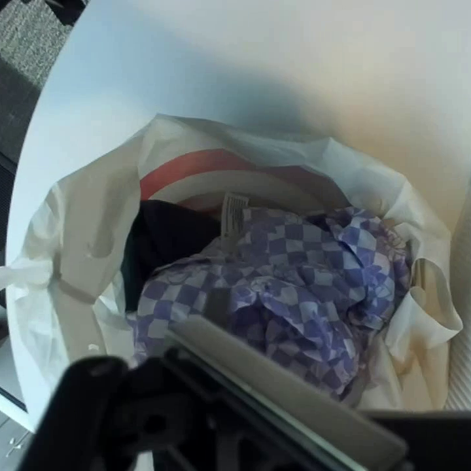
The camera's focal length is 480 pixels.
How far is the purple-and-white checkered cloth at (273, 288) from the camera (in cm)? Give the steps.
Physical span ≈ 19.0 cm
Edges: (160, 268), (393, 311)
Apparent span = √((393 - 160)² + (311 - 268)²) = 237 px
Depth = focal length × physical span / apparent span = 480 × 19.0 / 237 = 38.5 cm
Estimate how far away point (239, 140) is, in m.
0.414
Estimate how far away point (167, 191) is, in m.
0.423
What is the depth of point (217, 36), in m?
0.425
